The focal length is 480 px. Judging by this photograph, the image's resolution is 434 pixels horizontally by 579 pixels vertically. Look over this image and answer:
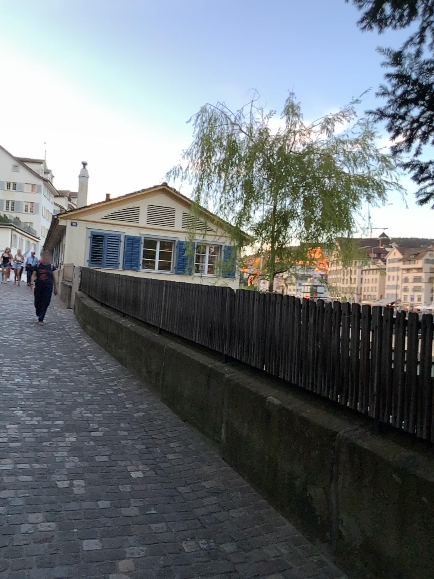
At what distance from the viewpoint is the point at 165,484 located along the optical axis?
10.8 ft

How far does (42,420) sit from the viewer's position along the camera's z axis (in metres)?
4.17

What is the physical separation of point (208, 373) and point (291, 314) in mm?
1240

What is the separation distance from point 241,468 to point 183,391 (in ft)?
4.39

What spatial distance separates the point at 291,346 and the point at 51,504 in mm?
1775

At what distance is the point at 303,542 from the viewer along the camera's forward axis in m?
2.69

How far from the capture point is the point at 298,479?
2.87 metres

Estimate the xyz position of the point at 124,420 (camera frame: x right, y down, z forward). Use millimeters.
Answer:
(-847, 1269, 4441)

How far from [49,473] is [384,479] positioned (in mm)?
2182

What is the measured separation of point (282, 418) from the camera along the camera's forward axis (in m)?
3.08

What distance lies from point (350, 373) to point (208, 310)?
198cm

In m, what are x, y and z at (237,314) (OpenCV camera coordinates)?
(0.18, 0.26, 3.98)

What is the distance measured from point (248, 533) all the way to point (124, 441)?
5.04 feet

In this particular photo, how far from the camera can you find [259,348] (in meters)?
3.64

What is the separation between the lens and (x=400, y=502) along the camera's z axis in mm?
2148

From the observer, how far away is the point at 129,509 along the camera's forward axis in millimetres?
2908

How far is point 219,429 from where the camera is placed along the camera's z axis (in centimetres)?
391

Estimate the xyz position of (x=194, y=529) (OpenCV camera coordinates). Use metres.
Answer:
(-0.12, 1.41, 2.76)
